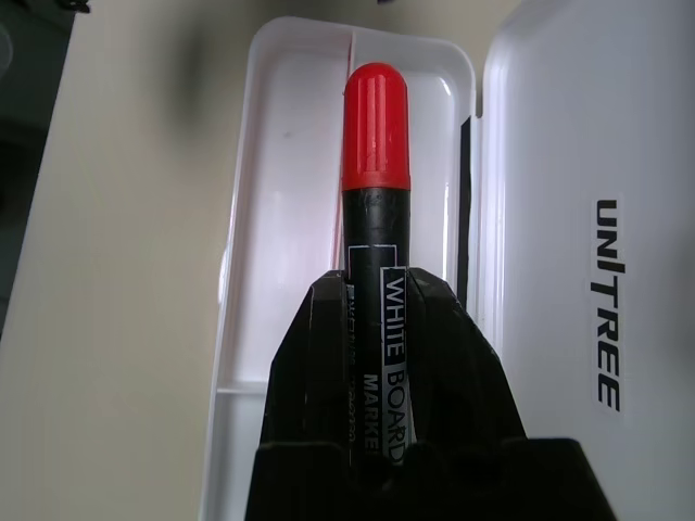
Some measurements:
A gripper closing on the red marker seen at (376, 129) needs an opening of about 16 millimeters.
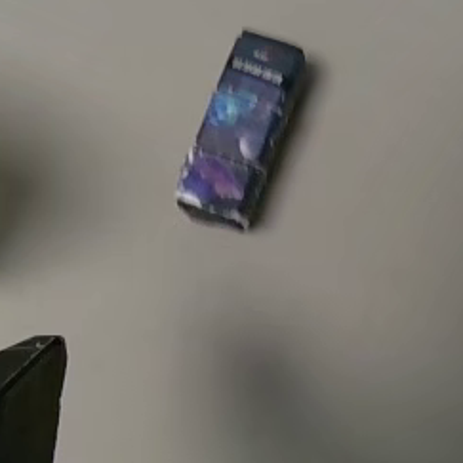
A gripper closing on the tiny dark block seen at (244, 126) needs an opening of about 17 millimeters.
